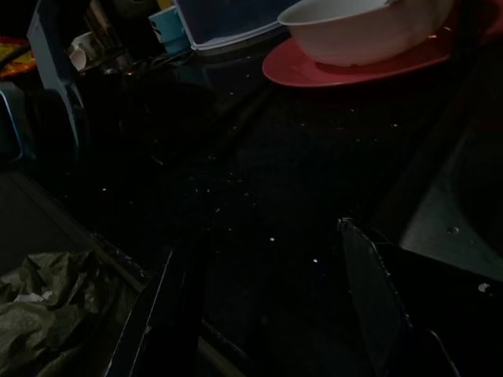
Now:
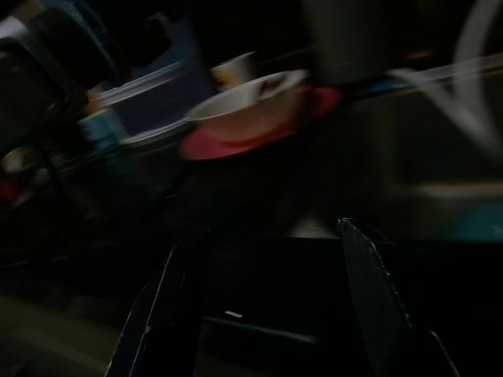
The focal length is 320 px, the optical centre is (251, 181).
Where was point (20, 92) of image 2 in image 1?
out of view
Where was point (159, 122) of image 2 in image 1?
[240, 26]
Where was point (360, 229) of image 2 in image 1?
on the gripper
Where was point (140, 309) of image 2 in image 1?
on the gripper
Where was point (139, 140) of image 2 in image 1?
[214, 46]
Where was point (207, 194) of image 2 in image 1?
[290, 145]
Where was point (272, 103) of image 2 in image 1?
[419, 4]
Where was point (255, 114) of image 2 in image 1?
[384, 22]
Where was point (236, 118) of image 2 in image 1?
[352, 27]
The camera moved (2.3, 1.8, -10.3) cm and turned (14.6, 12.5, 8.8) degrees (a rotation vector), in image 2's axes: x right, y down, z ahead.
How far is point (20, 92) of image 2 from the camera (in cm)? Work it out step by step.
Match in image 1: out of view, so can't triangulate
Estimated depth ≈ 16.8 cm
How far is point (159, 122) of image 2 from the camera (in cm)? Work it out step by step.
Match in image 1: (240, 26)
Lens distortion: small
Corrected for the turn = (240, 26) rotated by (-14.6, -12.5, -8.8) degrees = (155, 122)
Shift in x = 155 - 159 = -4 px, too small to triangulate
Estimated depth ≈ 64.5 cm
